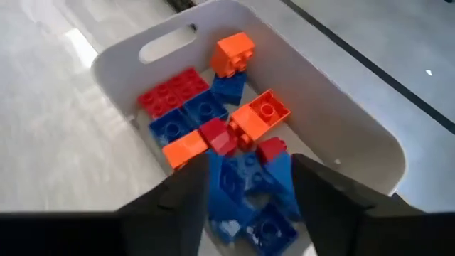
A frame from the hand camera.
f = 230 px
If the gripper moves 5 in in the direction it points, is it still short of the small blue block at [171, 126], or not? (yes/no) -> no
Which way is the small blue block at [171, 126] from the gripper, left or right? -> left
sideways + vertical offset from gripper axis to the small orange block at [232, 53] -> left: 7 mm, then up: 46 mm
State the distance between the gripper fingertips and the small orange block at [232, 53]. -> around 127 mm
